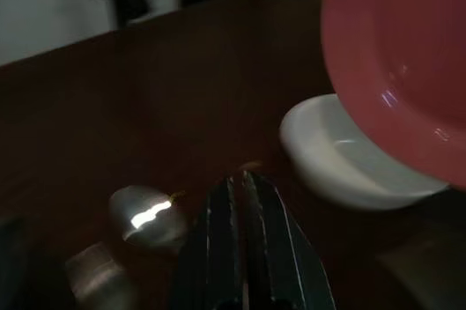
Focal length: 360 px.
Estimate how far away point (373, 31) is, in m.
0.25
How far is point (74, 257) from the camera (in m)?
0.26
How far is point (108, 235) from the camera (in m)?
0.27
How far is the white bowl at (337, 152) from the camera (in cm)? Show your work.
Physical span ~ 12.6 cm
Edge pixels: (288, 113), (403, 205)
Apparent span = sqrt((403 - 288)**2 + (205 - 113)**2) = 147 px
Depth = focal length * physical span / apparent span = 360 * 12.6 / 147 = 30.9 cm
